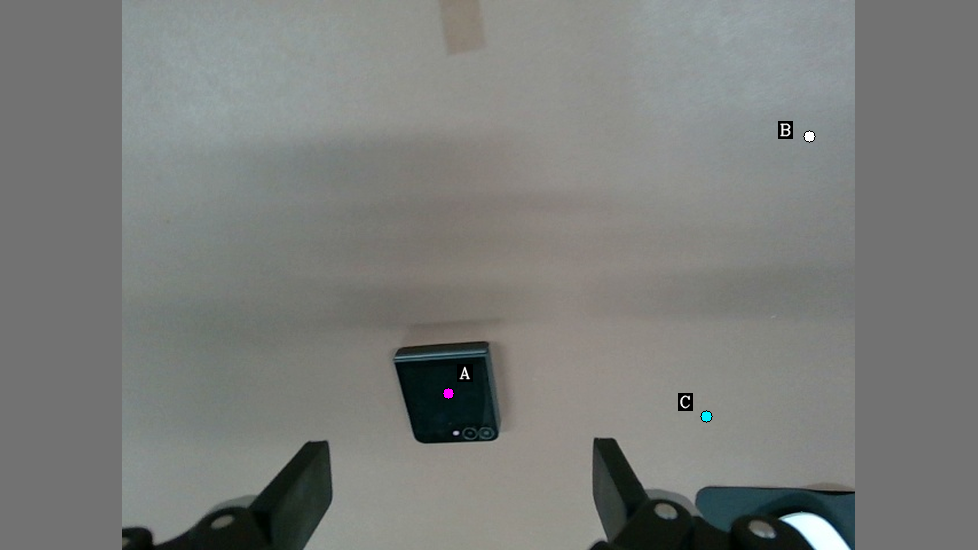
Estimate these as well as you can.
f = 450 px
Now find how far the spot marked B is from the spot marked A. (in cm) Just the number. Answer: 29.3
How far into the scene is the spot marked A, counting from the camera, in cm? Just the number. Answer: 34.1
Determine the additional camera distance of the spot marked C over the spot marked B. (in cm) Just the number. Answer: 8.3
